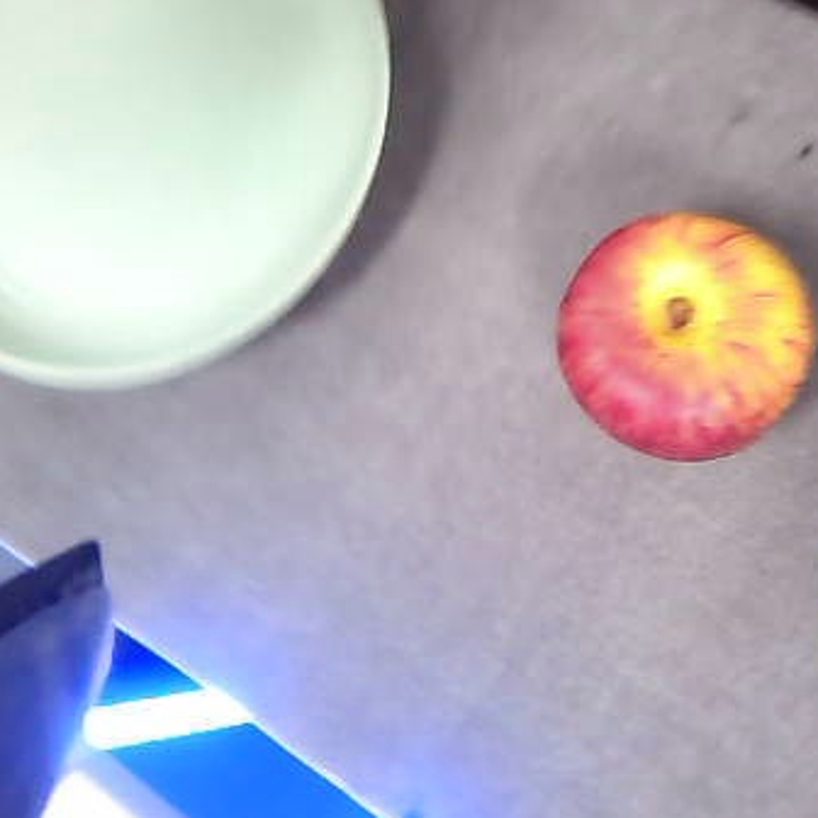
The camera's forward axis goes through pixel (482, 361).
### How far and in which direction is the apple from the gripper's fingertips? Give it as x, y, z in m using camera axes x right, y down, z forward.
[0.057, -0.038, 0.167]

